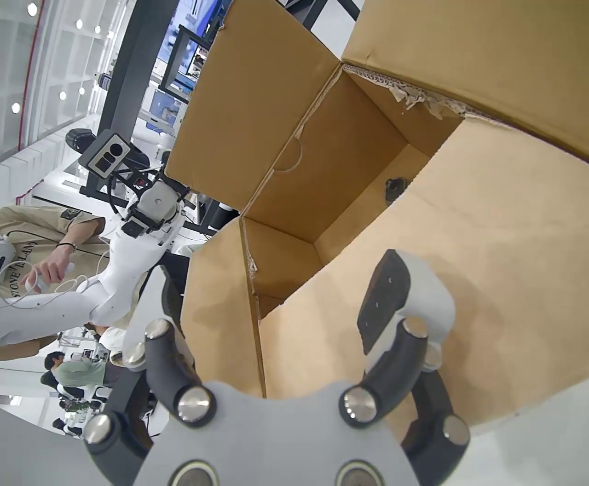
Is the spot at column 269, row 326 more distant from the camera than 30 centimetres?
No.
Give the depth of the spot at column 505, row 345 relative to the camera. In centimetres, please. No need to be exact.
8 centimetres.
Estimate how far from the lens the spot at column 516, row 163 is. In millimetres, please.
90 millimetres.
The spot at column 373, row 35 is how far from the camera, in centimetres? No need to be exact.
18 centimetres.
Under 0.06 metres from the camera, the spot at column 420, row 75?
No.
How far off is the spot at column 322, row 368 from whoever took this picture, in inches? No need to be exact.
6 inches.
